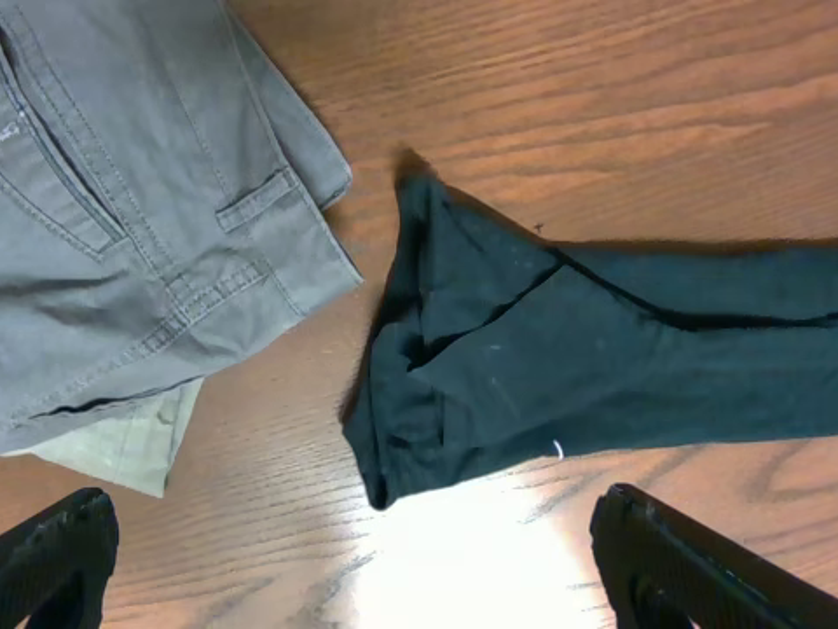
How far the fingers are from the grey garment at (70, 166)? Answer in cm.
approx 22.8 centimeters

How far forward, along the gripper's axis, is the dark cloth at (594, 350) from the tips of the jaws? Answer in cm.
Close to 22.9 centimeters.

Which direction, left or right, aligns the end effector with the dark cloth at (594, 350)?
Should be right.

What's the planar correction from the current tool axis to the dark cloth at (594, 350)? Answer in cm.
Move the gripper 14.4 centimeters to the right and 9.8 centimeters down.

